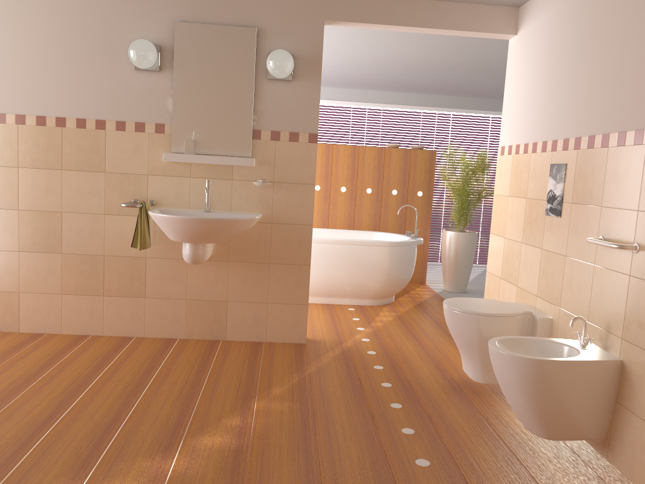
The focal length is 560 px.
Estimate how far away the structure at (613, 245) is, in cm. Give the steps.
Endpoints: (587, 238), (639, 248)
Actual size ~ 22.6 cm
Apparent size = sqrt((639 - 587)**2 + (248 - 238)**2) = 53 px
Distance from the camera = focal length * actual size / apparent size = 560 * 22.6 / 53 = 238.8 cm
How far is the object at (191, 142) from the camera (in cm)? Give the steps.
Endpoints: (192, 131), (192, 154)
Actual size ~ 14.5 cm
Apparent size = 154 - 131 = 23 px
Distance from the camera = focal length * actual size / apparent size = 560 * 14.5 / 23 = 353.0 cm
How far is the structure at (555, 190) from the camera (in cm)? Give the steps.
Endpoints: (558, 163), (553, 216)
Actual size ~ 27.9 cm
Apparent size = sqrt((558 - 553)**2 + (216 - 163)**2) = 53 px
Distance from the camera = focal length * actual size / apparent size = 560 * 27.9 / 53 = 294.8 cm
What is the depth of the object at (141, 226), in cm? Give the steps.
Endpoints: (149, 203), (139, 250)
Actual size ~ 29.7 cm
Apparent size = sqrt((149 - 139)**2 + (250 - 203)**2) = 48 px
Distance from the camera = focal length * actual size / apparent size = 560 * 29.7 / 48 = 346.5 cm
